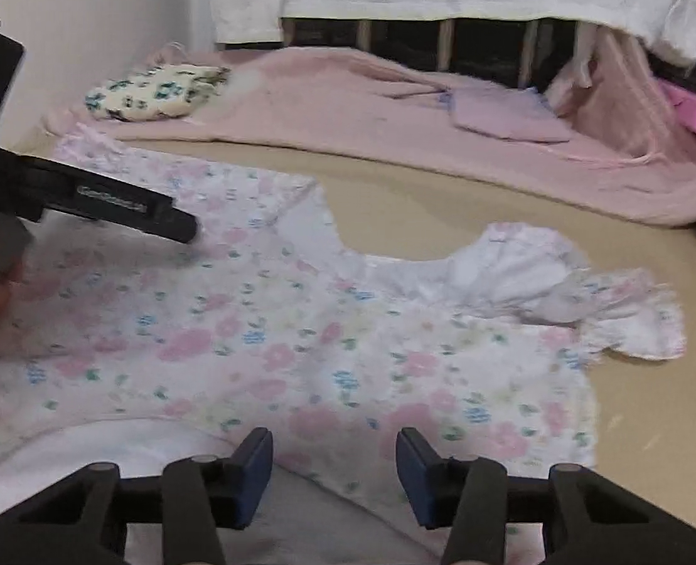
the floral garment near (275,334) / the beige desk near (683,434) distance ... 213 millimetres.
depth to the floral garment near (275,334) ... 223 millimetres.
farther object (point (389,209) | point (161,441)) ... Point (389,209).
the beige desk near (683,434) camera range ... 183 millimetres.
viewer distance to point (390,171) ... 426 millimetres.
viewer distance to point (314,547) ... 140 millimetres.
